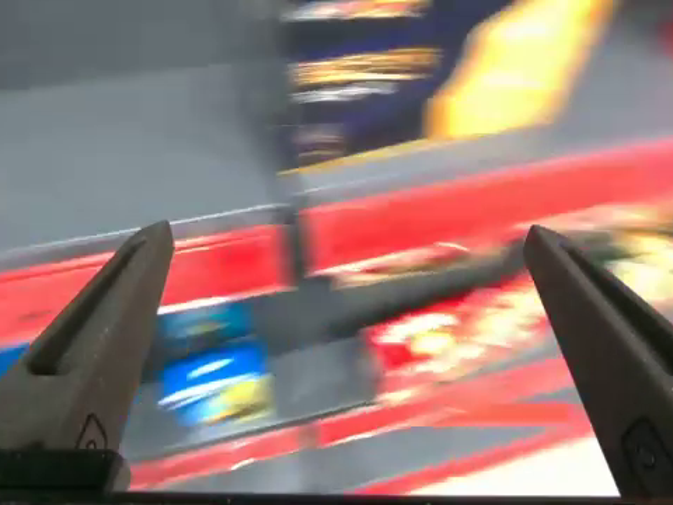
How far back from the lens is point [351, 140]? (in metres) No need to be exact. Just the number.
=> 0.26
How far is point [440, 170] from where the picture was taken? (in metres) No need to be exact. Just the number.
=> 0.26
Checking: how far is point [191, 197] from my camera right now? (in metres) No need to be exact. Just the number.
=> 0.24
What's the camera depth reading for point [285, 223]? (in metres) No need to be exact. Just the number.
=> 0.24
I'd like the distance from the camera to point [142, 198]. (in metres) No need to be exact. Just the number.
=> 0.24
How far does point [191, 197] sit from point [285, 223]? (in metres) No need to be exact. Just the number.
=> 0.05
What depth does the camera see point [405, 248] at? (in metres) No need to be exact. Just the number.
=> 0.27
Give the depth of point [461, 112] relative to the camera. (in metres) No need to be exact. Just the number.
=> 0.27
